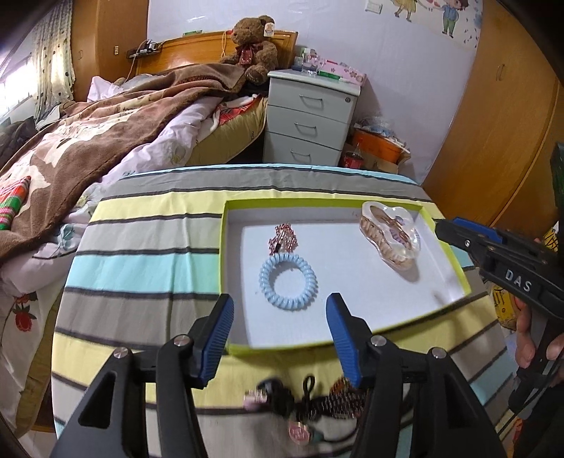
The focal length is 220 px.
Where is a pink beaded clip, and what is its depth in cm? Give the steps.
Position in the image: (283, 239)
Edges: (269, 240), (296, 236)
Size in pixels = √((296 − 269)² + (240 − 236)²) = 27 px
Actual size ≈ 3.0 cm
Depth = focal length × actual size / size in pixels = 220 × 3.0 / 27 = 24.4 cm
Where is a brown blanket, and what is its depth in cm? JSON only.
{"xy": [106, 141], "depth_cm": 46.0}
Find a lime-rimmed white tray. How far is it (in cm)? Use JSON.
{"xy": [448, 252], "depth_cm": 22.4}
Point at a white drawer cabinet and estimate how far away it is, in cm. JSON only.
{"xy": [310, 120], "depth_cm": 85.1}
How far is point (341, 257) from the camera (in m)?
0.230
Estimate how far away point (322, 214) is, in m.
0.254
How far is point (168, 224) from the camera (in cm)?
23.2
